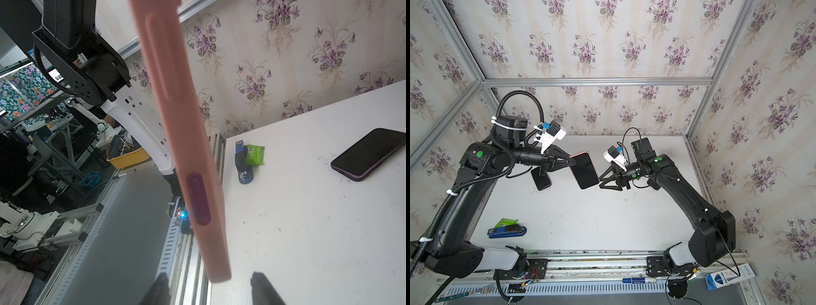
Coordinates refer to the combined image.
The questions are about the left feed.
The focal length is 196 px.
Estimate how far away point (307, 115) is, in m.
0.626
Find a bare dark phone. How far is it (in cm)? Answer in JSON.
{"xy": [370, 155], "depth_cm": 42.3}
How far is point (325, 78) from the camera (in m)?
0.627
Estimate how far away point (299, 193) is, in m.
0.453
